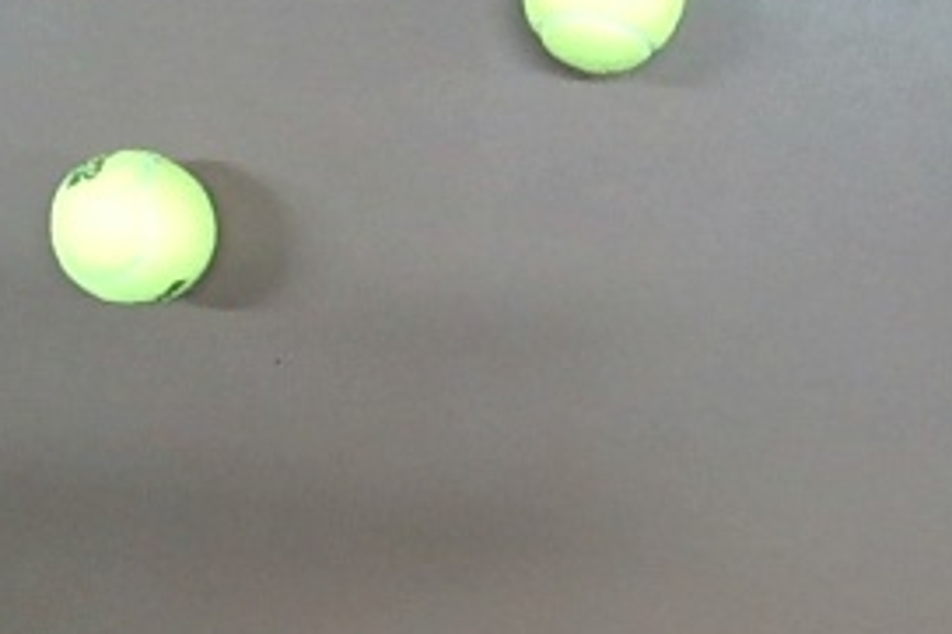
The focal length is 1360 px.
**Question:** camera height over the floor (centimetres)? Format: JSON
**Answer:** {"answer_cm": 62.7}

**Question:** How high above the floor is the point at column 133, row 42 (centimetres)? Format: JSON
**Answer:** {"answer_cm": 0.0}

